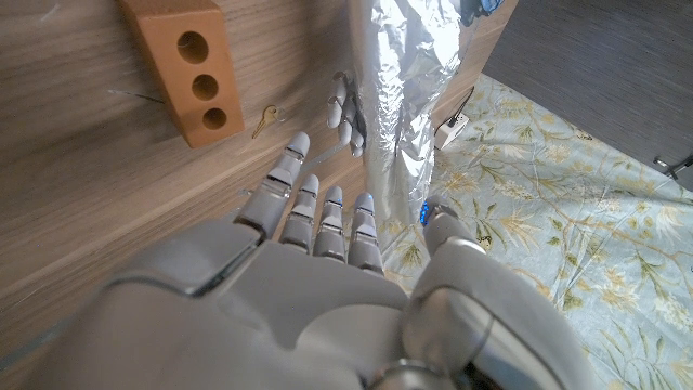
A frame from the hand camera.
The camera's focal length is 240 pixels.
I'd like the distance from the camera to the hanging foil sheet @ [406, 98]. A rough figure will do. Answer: 23 cm.
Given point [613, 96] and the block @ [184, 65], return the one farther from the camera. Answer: Point [613, 96].
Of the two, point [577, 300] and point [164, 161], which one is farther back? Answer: Point [577, 300].
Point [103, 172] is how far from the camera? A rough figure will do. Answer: 22 cm.
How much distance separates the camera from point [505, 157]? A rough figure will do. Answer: 81 cm.
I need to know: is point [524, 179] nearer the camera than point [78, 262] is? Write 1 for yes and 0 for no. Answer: 0
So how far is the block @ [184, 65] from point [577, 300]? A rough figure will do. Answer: 78 cm.
